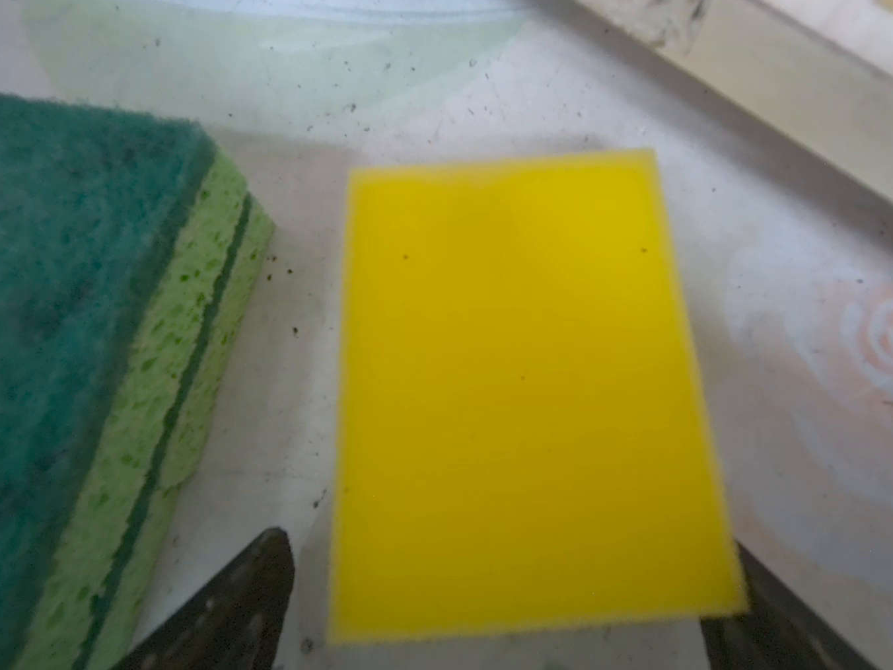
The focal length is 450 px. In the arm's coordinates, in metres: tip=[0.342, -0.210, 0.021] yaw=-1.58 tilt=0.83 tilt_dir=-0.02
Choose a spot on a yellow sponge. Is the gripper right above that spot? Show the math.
Yellow sponge: at (529, 392)
Going straight down, the gripper lands at: (491, 558)
Offset right in the picture ≈ 0.007 m
Offset up in the picture ≈ 0.028 m
Picture right, in the arm's axes = (cos(yaw), sin(yaw)) = (cos(-1.58), sin(-1.58)) = (-0.009, -1.000)
Picture up, in the arm's axes = (-sin(yaw), cos(yaw)) = (1.000, -0.009)
Move = offset right × picture right + offset up × picture up = 0.007 × (-0.009, -1.000) + 0.028 × (1.000, -0.009) = (0.028, -0.007) m
Target = tip + move = (0.342, -0.210) + (0.028, -0.007) = (0.370, -0.217) m
Length of the move = √(0.028² + (-0.007)²) = 0.029 m
Lined up (within 0.02 m)? 0.029 ≥ 0.02, so no
